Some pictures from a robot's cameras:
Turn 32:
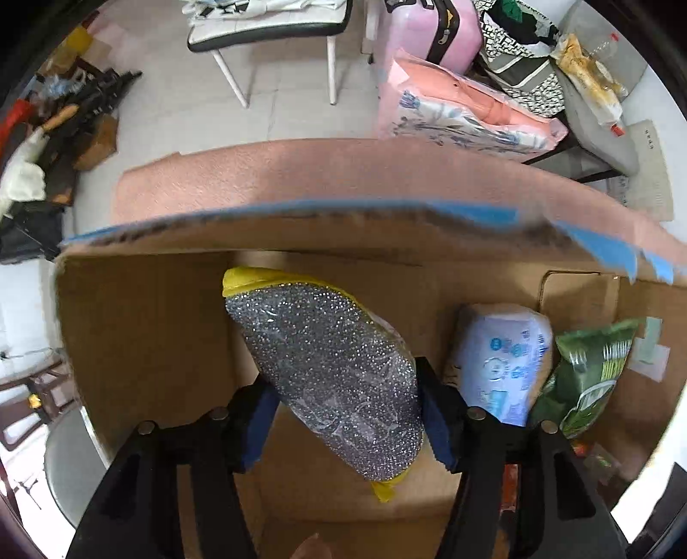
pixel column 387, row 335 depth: 9.5 cm
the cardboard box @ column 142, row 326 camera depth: 7.4 cm
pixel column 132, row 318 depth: 6.8 cm
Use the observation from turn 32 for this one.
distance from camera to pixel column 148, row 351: 7.7 cm
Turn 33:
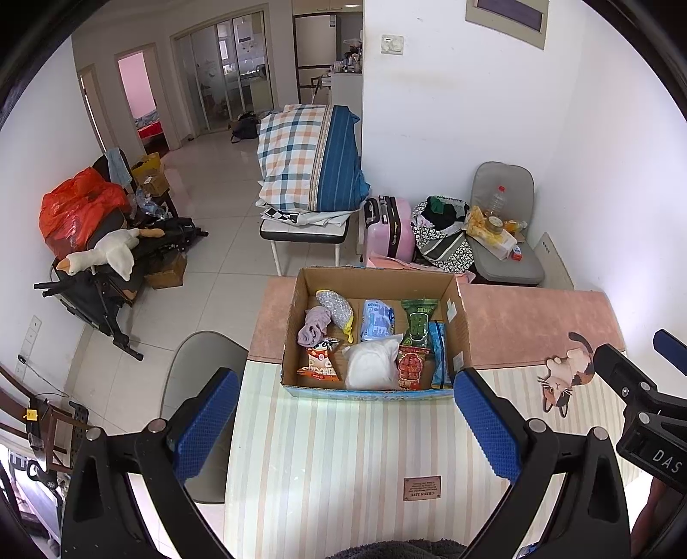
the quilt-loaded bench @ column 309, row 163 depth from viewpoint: 111.8 cm
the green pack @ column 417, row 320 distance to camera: 54.5 cm
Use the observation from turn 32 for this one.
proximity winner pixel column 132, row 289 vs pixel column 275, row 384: pixel column 132, row 289
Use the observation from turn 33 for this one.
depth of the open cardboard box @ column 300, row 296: 55.7 cm
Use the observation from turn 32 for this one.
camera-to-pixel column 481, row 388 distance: 11.8 cm
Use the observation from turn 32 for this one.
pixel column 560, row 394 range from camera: 13.0 cm
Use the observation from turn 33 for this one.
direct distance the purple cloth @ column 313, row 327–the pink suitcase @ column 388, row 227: 78.3 cm
